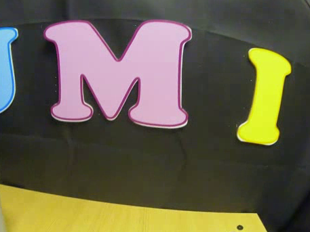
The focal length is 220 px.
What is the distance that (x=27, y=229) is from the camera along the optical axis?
1.397ft

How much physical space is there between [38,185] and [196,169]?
51.7 centimetres

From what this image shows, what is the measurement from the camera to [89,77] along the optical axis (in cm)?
50.5

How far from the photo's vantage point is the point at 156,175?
0.609 metres

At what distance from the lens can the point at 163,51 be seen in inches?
19.70

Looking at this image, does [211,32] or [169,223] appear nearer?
[211,32]

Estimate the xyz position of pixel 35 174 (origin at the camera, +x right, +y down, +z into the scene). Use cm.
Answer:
(-37.7, 21.3, 59.3)

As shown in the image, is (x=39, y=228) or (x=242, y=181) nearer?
(x=39, y=228)

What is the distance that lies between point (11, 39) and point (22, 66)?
3.88 inches

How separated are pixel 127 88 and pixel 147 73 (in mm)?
64

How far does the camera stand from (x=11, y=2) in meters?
0.439

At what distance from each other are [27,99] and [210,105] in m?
0.478

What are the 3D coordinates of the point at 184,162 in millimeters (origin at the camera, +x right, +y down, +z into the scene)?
(86, 140, 598)

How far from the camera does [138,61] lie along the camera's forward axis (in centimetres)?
50.2

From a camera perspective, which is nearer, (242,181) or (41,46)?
(41,46)

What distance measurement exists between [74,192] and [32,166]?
172 millimetres

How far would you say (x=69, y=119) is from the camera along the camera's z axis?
53.5 cm

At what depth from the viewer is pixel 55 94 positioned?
51.4 centimetres

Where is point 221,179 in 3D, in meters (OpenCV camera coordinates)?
(0.216, 0.194, 0.623)

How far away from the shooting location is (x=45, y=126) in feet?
1.769

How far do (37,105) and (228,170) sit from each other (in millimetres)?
583
